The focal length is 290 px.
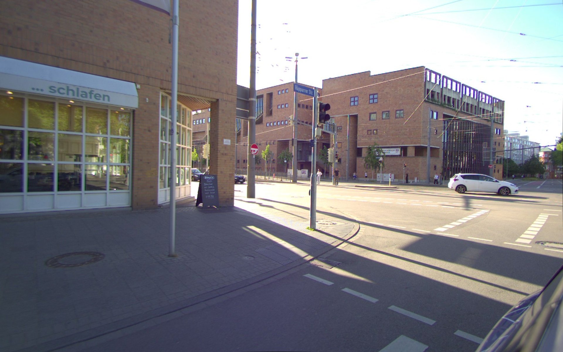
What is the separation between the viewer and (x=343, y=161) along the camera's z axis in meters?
61.7

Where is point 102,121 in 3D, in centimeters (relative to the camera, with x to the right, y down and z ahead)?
(-515, -145, 856)

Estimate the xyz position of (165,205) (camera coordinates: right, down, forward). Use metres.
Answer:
(-3.75, 1.06, 9.78)

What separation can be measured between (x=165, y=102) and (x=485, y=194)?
20.3m

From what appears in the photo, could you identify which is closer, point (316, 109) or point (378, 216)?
point (316, 109)

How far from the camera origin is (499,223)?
8629 mm

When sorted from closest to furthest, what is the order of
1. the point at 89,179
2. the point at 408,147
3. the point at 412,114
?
the point at 89,179, the point at 412,114, the point at 408,147

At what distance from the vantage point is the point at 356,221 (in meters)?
8.98

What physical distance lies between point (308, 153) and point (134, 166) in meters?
66.7

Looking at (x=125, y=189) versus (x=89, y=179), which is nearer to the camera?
(x=89, y=179)

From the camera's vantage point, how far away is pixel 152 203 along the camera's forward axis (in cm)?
925

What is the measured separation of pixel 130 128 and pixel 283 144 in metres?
62.9

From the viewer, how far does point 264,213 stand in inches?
374

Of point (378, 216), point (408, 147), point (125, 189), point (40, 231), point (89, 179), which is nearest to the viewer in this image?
point (40, 231)

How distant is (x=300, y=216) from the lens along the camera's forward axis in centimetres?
938

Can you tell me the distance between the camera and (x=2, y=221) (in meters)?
6.55

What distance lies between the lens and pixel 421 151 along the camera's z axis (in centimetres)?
5792

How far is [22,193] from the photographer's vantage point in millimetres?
7346

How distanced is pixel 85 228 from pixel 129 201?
2.83m

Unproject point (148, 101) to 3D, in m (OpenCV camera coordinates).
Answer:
(-4.06, -2.15, 9.12)

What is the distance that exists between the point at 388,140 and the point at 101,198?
5524 centimetres

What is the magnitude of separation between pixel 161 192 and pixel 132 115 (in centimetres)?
257

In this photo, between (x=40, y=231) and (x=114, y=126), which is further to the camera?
(x=114, y=126)
